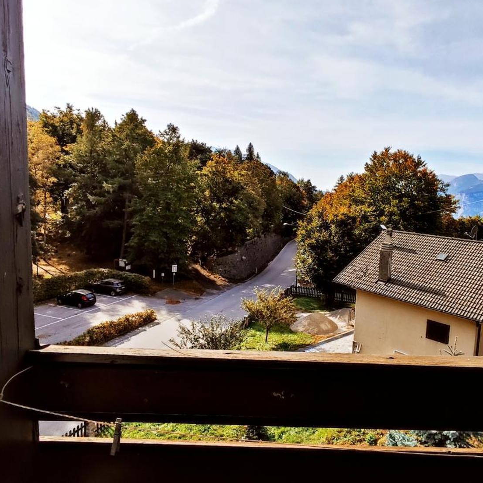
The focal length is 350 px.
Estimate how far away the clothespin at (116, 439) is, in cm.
87.3
